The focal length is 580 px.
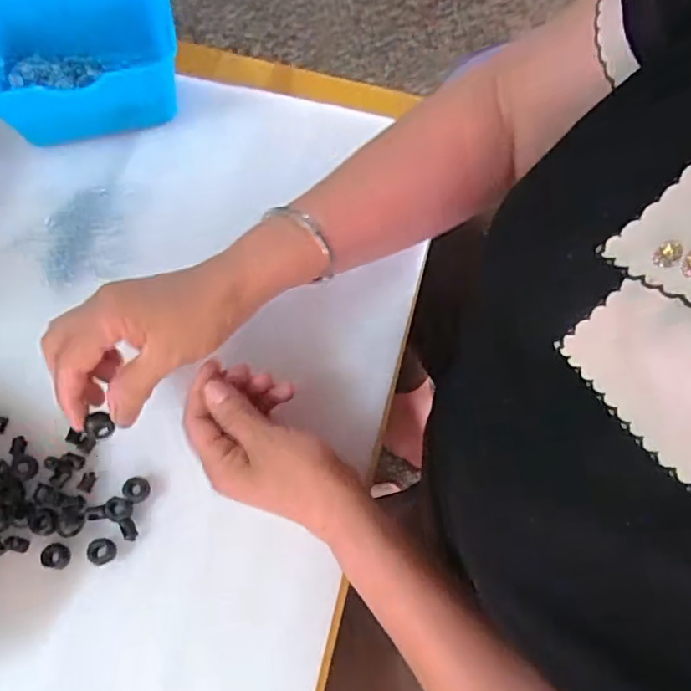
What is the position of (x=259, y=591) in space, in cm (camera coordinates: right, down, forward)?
(-5.8, 16.6, 37.1)

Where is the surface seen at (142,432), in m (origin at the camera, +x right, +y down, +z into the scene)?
(-0.139, 0.061, 0.390)

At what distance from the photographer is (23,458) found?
387mm

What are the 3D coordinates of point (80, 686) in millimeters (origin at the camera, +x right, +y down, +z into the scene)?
(-165, 212, 334)

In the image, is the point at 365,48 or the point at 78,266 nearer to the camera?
the point at 78,266

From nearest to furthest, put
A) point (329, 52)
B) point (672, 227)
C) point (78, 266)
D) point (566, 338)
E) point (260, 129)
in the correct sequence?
point (672, 227), point (566, 338), point (78, 266), point (260, 129), point (329, 52)

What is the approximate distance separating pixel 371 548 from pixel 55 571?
0.208 m

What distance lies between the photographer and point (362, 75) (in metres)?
1.187

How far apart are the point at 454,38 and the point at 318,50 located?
0.271 meters

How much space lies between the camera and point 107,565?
0.364 metres

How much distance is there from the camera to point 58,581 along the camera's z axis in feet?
1.171

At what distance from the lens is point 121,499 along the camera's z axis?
376 millimetres

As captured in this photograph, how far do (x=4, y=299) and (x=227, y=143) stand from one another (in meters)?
0.214

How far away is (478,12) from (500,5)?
4.8cm

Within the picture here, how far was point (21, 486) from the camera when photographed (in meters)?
0.378

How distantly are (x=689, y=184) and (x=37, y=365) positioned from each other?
1.339ft

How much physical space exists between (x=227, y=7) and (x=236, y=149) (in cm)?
84.9

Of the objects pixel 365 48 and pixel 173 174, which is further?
pixel 365 48

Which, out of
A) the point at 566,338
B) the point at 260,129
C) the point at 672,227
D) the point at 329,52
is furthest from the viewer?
the point at 329,52

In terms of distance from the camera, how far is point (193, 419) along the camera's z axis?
0.352m

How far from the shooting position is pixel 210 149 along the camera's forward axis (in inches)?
19.53

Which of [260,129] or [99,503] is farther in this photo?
[260,129]

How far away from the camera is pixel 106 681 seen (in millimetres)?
336
